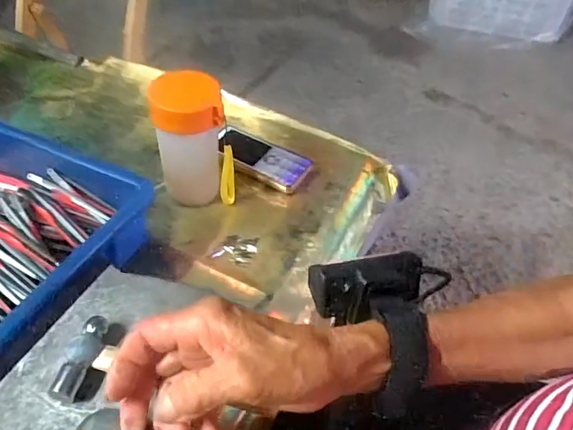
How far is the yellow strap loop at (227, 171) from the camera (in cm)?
51.6
